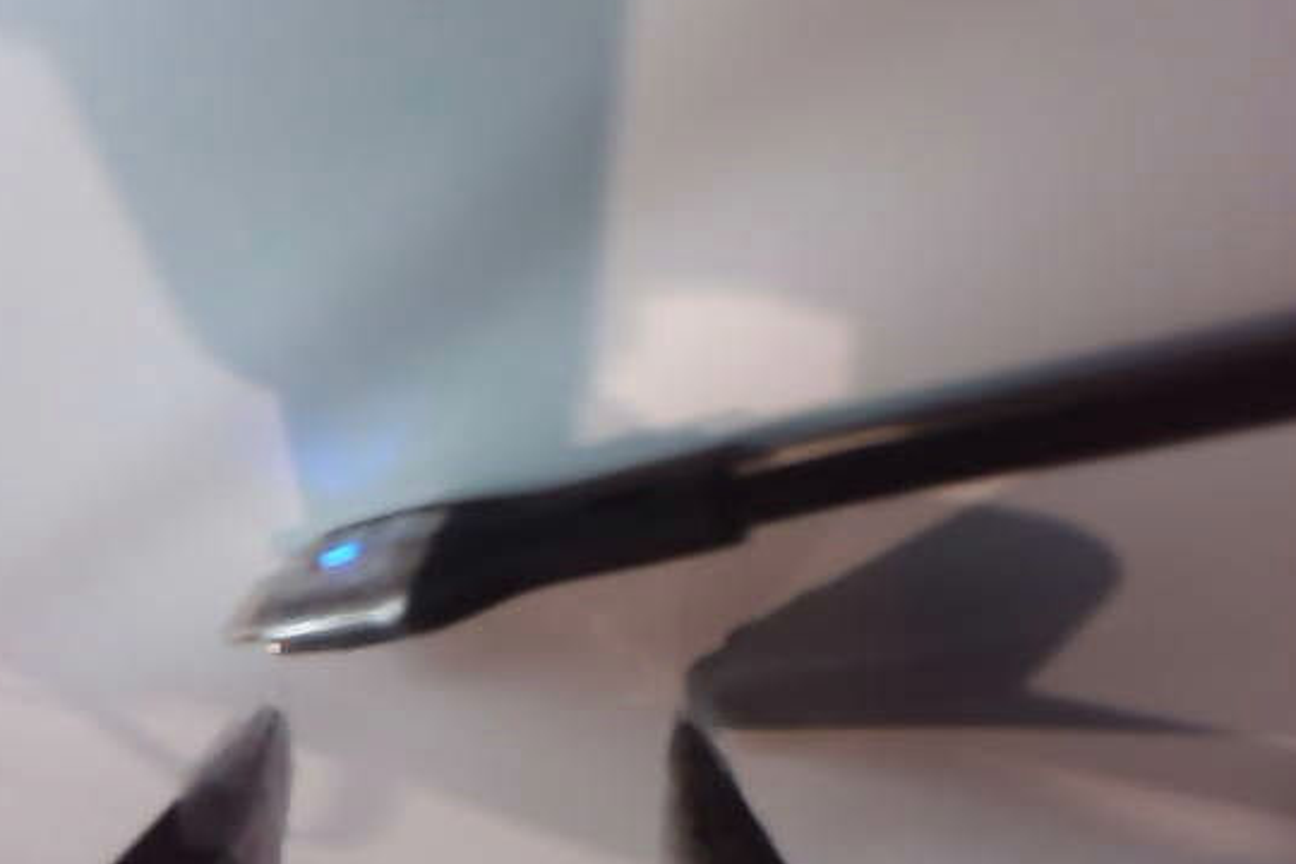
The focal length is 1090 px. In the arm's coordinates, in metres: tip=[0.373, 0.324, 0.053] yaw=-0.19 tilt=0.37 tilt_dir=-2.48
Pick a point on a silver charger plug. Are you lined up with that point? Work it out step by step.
Silver charger plug: pixel (339, 586)
Spot straight below the gripper: (509, 617)
Gap right in the picture: about -0.015 m
Gap up in the picture: about 0.007 m
Picture right, in the arm's axes = (cos(yaw), sin(yaw)) = (cos(-0.19), sin(-0.19)) = (0.982, -0.189)
Picture up, in the arm's axes = (-sin(yaw), cos(yaw)) = (0.189, 0.982)
Move = gap right * picture right + gap up * picture up = -0.015 * (0.982, -0.189) + 0.007 * (0.189, 0.982) = (-0.013, 0.010) m
Target = tip + move = (0.373, 0.324) + (-0.013, 0.010) = (0.360, 0.334) m
Distance to move = sqrt((-0.013)^2 + 0.010^2) = 0.016 m
Lined up (within 0.02 m)? 0.016 < 0.02, so yes
